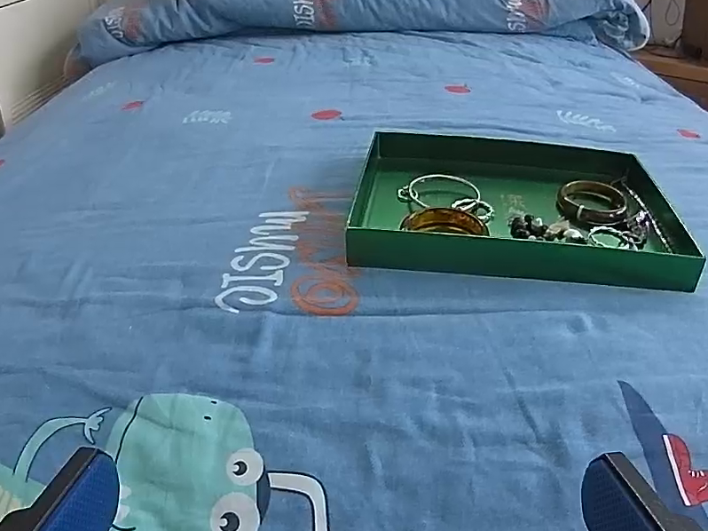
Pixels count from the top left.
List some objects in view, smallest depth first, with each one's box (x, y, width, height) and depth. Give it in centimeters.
gold bracelet: [400, 207, 89, 29]; 48.3 cm
green tray: [346, 131, 359, 160]; 56.9 cm

